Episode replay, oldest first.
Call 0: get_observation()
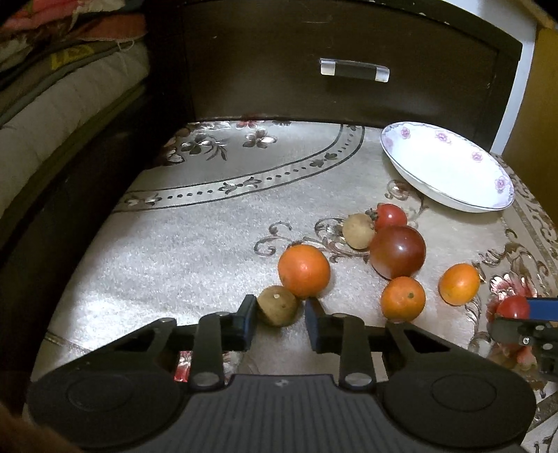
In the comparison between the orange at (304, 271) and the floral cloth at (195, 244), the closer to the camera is the orange.
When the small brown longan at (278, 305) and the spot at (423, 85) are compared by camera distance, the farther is the spot at (423, 85).
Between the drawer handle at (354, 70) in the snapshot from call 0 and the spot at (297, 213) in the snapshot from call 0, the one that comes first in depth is the spot at (297, 213) in the snapshot from call 0.
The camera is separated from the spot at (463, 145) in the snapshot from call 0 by 11 in.
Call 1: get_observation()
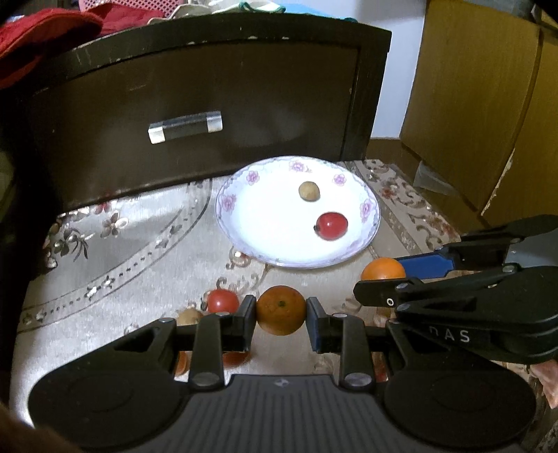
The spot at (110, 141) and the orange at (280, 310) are 12 in apart.
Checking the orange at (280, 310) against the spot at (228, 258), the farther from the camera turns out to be the spot at (228, 258).
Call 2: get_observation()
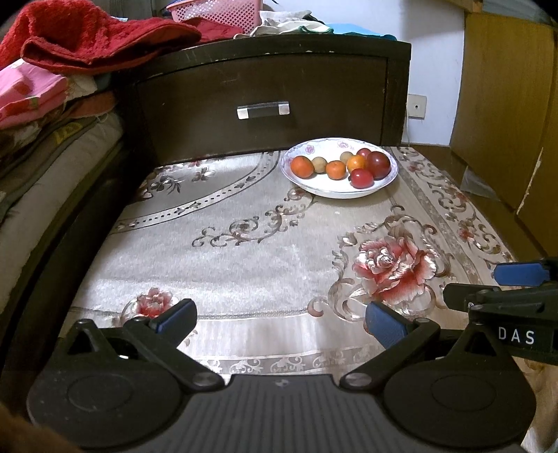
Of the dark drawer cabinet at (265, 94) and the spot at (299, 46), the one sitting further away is the dark drawer cabinet at (265, 94).
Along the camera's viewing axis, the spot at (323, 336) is 9 in out.
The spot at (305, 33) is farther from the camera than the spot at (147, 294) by 3 in.
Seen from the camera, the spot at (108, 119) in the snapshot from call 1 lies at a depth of 9 in.
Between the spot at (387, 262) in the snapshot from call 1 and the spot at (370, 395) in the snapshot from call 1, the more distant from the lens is the spot at (387, 262) in the snapshot from call 1.
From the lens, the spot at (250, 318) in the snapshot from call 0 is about 5 in away.
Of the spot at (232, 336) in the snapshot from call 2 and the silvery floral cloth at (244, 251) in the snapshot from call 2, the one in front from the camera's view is the spot at (232, 336) in the snapshot from call 2.
